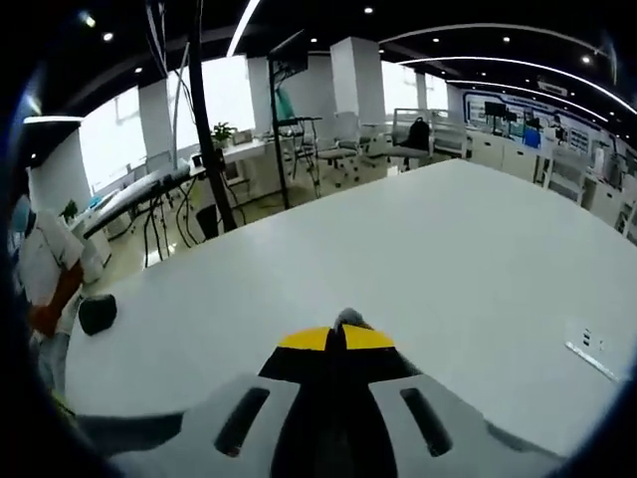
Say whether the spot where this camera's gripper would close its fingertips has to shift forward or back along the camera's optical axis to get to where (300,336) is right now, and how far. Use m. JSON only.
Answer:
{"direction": "back", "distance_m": 0.030}

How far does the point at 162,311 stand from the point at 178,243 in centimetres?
223.8

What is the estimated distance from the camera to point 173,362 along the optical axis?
0.409 feet

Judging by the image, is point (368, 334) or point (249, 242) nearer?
point (368, 334)

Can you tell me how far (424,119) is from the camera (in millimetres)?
2109

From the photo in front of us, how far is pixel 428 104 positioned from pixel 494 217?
6.73 m

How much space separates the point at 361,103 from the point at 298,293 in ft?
13.74

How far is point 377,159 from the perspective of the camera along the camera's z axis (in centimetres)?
373.3

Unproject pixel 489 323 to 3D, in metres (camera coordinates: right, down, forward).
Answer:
(0.145, 0.083, 0.135)

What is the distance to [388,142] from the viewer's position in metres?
2.58

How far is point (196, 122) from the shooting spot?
0.41 metres

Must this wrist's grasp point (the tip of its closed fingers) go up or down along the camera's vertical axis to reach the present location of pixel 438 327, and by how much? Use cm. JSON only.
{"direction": "down", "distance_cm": 2.6}

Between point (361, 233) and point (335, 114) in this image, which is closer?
point (361, 233)

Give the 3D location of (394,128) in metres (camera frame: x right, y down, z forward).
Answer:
(0.817, -1.285, 2.314)

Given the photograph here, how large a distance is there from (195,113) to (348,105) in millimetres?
3942

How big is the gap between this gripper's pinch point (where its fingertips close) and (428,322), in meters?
0.08

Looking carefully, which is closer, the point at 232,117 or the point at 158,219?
the point at 158,219

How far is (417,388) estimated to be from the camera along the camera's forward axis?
5.3 centimetres

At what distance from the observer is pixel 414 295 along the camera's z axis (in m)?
0.18

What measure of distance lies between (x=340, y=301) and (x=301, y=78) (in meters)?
4.94

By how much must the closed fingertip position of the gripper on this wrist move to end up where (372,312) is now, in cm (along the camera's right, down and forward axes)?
(2.7, 1.6, 4.6)

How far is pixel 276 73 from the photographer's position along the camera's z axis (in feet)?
4.15

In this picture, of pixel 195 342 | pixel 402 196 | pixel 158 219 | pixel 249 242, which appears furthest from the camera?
pixel 158 219

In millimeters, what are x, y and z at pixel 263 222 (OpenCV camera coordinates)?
(-112, -16, 347)

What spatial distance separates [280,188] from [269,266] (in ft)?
8.59

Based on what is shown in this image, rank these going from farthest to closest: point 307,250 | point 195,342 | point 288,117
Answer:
point 288,117, point 307,250, point 195,342

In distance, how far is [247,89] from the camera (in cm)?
338.5
